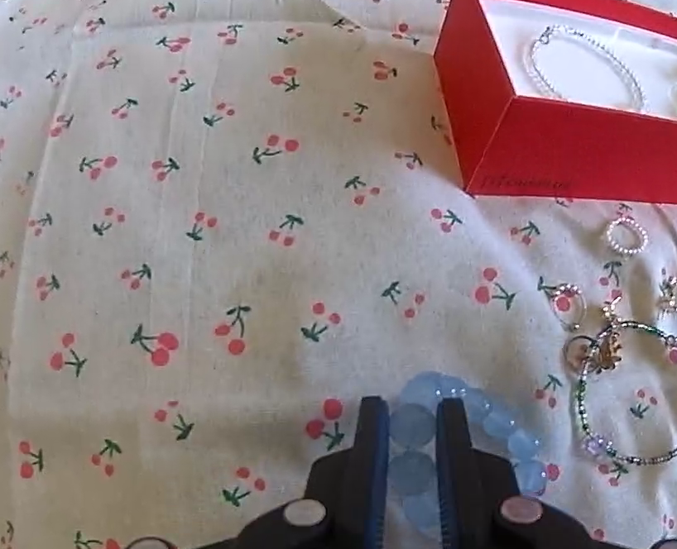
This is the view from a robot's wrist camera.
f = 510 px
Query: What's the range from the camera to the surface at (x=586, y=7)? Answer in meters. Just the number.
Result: 0.211
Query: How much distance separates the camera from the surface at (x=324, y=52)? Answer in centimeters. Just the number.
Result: 23.0
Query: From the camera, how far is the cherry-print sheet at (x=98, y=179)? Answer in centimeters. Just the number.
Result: 19.8
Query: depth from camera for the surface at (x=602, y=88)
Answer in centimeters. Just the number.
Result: 19.9
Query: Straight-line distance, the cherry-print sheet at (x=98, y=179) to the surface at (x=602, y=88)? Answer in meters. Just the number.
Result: 0.226
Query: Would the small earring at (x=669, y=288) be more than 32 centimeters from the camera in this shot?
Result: No.
